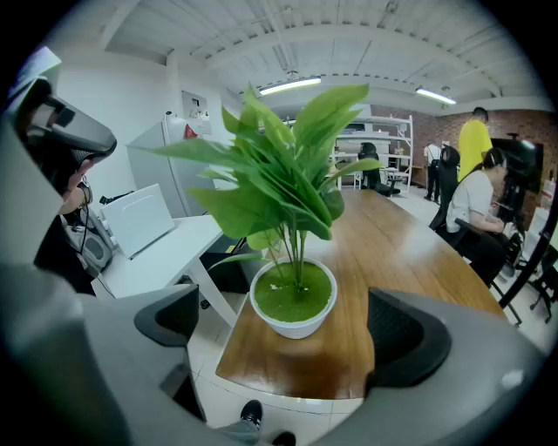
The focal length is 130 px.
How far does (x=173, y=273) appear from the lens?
12.20 inches

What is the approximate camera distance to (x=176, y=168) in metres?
0.758

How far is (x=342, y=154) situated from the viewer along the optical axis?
2.647 metres

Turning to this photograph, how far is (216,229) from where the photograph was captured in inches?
21.10

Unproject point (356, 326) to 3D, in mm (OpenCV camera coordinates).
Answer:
(130, 175, 171)

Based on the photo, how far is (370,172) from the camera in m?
1.648

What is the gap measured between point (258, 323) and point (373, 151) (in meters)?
2.202

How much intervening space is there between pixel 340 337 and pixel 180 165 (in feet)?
3.995

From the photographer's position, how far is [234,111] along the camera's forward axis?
2.166 metres

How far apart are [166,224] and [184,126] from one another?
0.826 meters

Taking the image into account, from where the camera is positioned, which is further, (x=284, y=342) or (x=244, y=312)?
(x=244, y=312)

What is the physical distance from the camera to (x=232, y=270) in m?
0.926

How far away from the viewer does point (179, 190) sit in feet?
2.681

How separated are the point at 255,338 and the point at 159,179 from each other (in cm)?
114.8

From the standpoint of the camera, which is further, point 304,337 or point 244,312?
point 244,312

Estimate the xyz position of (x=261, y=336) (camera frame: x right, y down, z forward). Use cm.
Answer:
(-3.1, 19.5, 18.4)
